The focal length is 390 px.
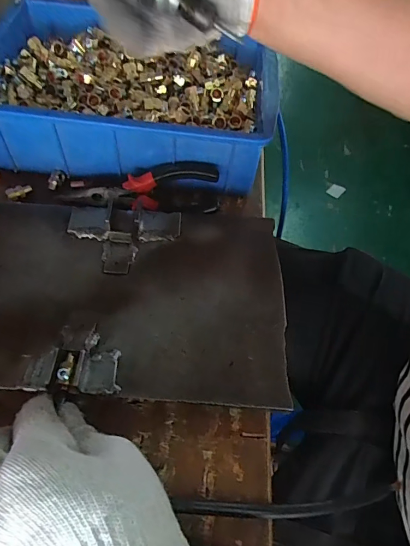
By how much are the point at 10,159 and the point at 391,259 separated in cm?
131.6

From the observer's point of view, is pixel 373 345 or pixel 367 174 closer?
pixel 373 345

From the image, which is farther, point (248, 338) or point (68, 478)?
point (248, 338)

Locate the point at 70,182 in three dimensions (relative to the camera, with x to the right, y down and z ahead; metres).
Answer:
(-0.136, -0.092, 0.397)

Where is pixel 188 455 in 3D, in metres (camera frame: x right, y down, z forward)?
(-0.012, 0.131, 0.281)

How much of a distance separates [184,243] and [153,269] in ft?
0.13

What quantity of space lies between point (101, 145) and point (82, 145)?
19mm

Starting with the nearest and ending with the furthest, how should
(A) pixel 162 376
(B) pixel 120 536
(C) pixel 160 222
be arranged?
(B) pixel 120 536 < (A) pixel 162 376 < (C) pixel 160 222

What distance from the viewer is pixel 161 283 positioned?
1.099ft

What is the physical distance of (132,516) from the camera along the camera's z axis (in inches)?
7.34

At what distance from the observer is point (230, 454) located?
0.934 ft

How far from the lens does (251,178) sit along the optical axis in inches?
15.34

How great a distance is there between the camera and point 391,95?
345mm

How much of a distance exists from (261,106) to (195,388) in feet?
0.90

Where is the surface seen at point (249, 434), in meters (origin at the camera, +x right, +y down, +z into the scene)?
(0.034, 0.121, 0.293)

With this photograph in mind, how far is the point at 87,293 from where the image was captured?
323mm

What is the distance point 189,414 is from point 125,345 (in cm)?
7.2

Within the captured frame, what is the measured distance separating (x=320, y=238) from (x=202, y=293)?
3.617 ft

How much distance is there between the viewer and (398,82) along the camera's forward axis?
0.33 m

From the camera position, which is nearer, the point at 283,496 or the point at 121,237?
the point at 121,237

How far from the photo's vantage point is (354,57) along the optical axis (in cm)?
32.0

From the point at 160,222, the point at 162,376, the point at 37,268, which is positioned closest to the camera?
the point at 162,376

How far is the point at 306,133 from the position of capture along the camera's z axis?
4.934ft
